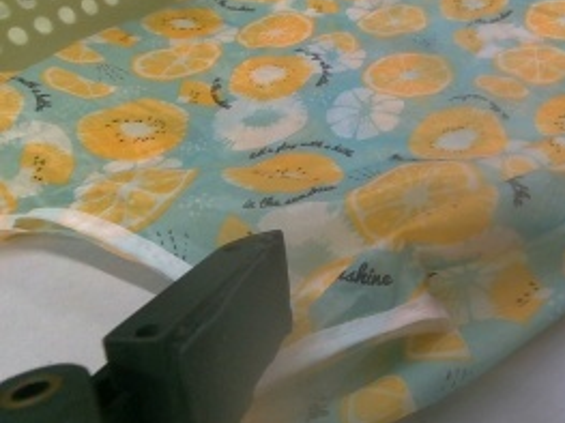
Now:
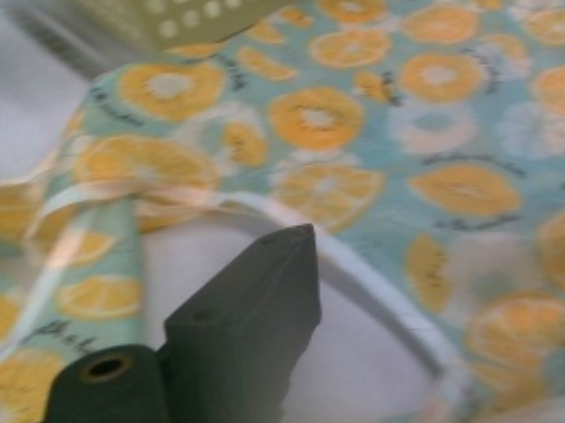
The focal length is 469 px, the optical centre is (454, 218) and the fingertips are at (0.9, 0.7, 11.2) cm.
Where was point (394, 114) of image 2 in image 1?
[222, 116]
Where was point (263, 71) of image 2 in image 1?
[74, 90]
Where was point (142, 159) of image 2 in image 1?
out of view
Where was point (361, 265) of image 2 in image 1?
[167, 257]
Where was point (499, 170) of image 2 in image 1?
[327, 153]
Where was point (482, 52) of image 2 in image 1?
[315, 50]
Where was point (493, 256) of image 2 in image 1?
[301, 224]
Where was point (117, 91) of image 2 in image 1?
out of view
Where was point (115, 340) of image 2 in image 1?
out of view
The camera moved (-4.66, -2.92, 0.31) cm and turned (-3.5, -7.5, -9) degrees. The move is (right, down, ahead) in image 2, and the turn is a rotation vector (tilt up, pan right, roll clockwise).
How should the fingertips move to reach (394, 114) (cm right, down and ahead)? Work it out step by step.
Same point in image 1: (222, 116)
Lens distortion: small
Corrected for the turn = (222, 116) rotated by (3.5, 7.5, 9) degrees = (311, 62)
Shift in x = 311 − 394 = -83 px
Pixels from centre = 311 − 454 = -143 px
Depth = (focal length × move right − pixels from centre × move ahead) ÷ shift = (469 × (-4.66) − (-143) × 0.31) ÷ (-83) = (-2185.54 − (-44.33)) ÷ (-83) = -2141.21 ÷ (-83) = 25.8 cm
Right of the camera = (x − centre x) × depth ÷ focal length = (394 − 454) × 25.8 ÷ 469 = -3.3 cm
Down from the camera = (y − centre y) × depth ÷ focal length = (114 − 218) × 25.8 ÷ 469 = -5.7 cm
Offset = (right, down, depth) − fingertips = (-3.3, -5.7, 25.8) − (0.9, 0.7, 11.2) = (-4.2, -6.4, 14.6) cm
Would the fingertips close on that exact spot? no
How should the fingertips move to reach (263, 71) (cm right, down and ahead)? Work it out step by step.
Same point in image 1: (74, 90)
Lens distortion: small
Corrected for the turn = (74, 90) rotated by (3.5, 7.5, 9) degrees = (184, 22)
Shift in x = 184 − 263 = -79 px
Pixels from centre = 184 − 454 = -270 px
Depth = (focal length × move right − pixels from centre × move ahead) ÷ shift = (469 × (-4.66) − (-270) × 0.31) ÷ (-79) = (-2185.54 − (-83.7)) ÷ (-79) = -2101.84 ÷ (-79) = 26.6 cm
Right of the camera = (x − centre x) × depth ÷ focal length = (263 − 454) × 26.6 ÷ 469 = -10.8 cm
Down from the camera = (y − centre y) × depth ÷ focal length = (71 − 218) × 26.6 ÷ 469 = -8.3 cm
Offset = (right, down, depth) − fingertips = (-10.8, -8.3, 26.6) − (0.9, 0.7, 11.2) = (-11.7, -9.0, 15.4) cm
Would the fingertips close on that exact spot? no
